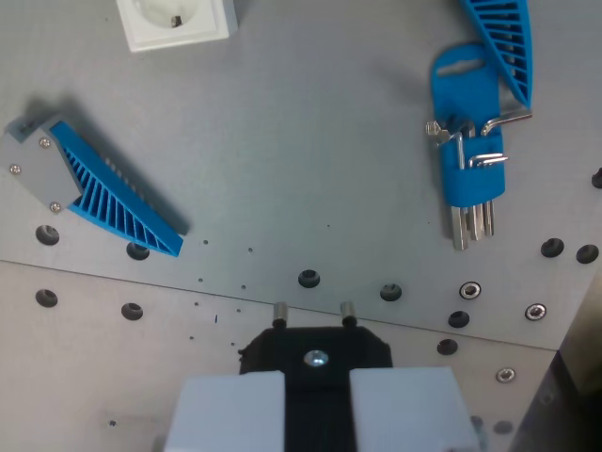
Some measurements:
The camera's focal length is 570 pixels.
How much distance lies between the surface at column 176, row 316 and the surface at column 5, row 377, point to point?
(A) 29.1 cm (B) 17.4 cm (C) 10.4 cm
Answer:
(B)
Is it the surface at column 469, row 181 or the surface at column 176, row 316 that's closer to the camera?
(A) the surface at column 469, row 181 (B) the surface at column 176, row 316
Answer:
(A)
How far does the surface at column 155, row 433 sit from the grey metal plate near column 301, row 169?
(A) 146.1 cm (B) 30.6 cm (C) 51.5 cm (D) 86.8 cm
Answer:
(B)
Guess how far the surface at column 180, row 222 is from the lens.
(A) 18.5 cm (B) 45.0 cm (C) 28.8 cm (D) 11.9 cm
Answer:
(B)
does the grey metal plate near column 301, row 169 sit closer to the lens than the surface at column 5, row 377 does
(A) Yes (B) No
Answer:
(A)
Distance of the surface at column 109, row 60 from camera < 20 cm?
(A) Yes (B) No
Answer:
(B)
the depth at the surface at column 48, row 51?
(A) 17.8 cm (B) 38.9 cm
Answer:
(B)
